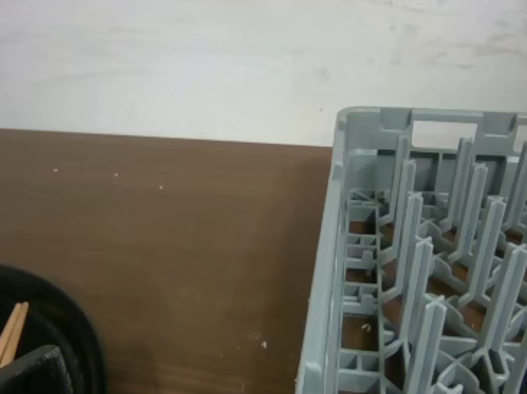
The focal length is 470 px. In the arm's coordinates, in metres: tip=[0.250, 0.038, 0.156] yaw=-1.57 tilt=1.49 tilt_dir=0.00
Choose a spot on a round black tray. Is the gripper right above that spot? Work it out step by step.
Round black tray: pixel (56, 325)
Going straight down, the gripper lands: below the image
Error right in the image: about -0.166 m
Error up in the image: about 0.175 m
Image right, in the arm's axes = (cos(yaw), sin(yaw)) = (cos(-1.57), sin(-1.57)) = (0.001, -1.000)
Image up, in the arm's axes = (-sin(yaw), cos(yaw)) = (1.000, 0.001)
Move = error right * image right + error up * image up = -0.166 * (0.001, -1.000) + 0.175 * (1.000, 0.001) = (0.175, 0.166) m
Goal = tip + move = (0.250, 0.038) + (0.175, 0.166) = (0.425, 0.204) m
Distance to move = sqrt(0.175^2 + 0.166^2) = 0.241 m
Lined up (within 0.02 m)? 0.241 >= 0.02, so no
